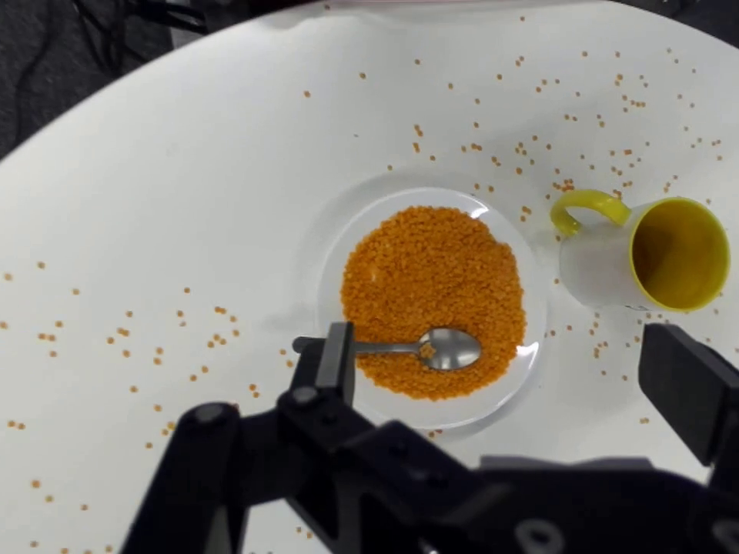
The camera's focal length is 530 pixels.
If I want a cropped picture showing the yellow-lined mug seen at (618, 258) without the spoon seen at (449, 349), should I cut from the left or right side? Left
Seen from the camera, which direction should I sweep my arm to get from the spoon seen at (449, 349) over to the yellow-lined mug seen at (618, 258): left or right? Right
